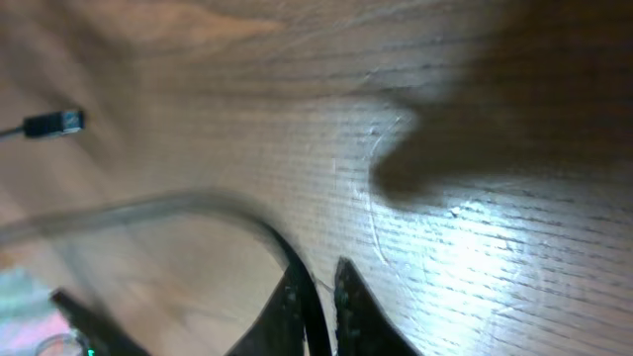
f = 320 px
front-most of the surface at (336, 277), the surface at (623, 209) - the surface at (623, 209)
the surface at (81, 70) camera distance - 17.3 centimetres
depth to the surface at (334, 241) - 12.8 centimetres
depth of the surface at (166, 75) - 13.6 centimetres
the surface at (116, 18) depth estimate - 13.6 centimetres
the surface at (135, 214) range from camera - 22.7 centimetres
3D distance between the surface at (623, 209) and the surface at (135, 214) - 25.2 centimetres
